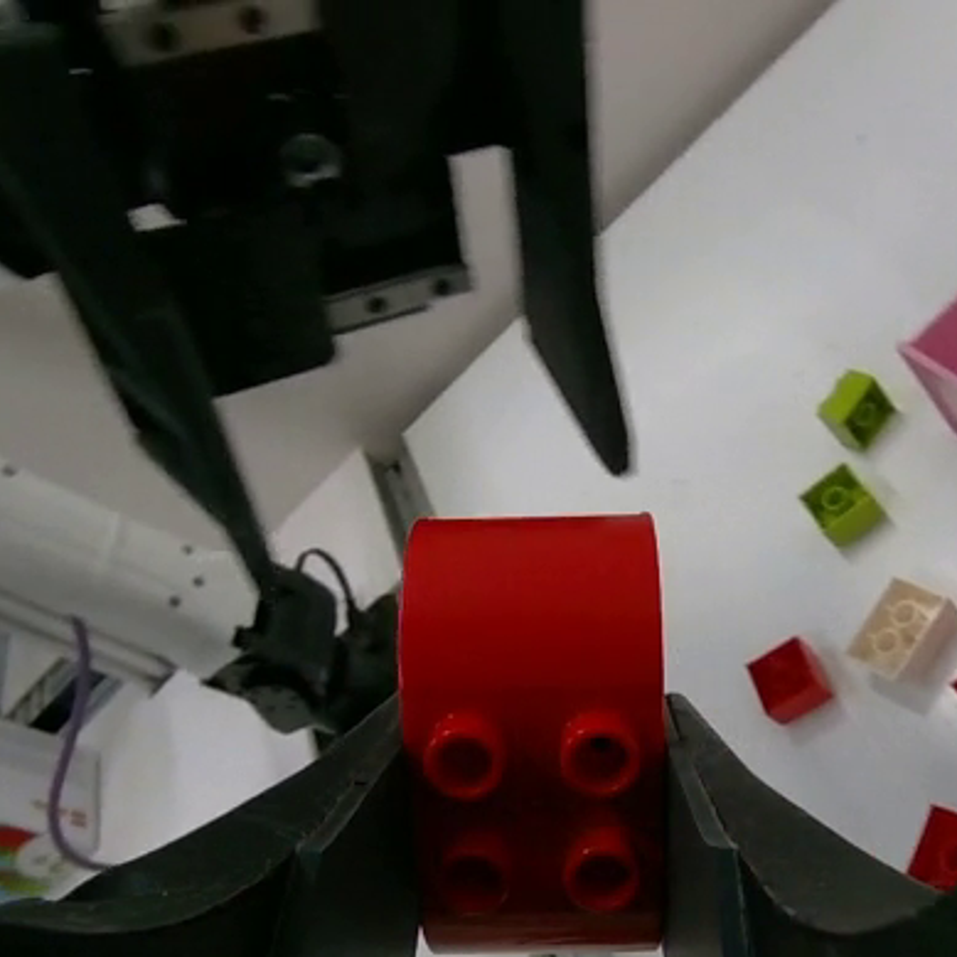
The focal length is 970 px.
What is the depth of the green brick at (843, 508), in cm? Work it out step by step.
Physical size ≈ 3.8 cm
Edge pixels: (822, 481), (865, 535)
Apparent size = √((865 - 822)² + (535 - 481)²) = 69 px
Distance from the camera = focal length × physical size / apparent size = 970 × 3.8 / 69 = 53.4 cm
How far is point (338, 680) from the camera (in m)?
0.64
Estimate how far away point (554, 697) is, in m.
0.12
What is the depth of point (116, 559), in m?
0.52
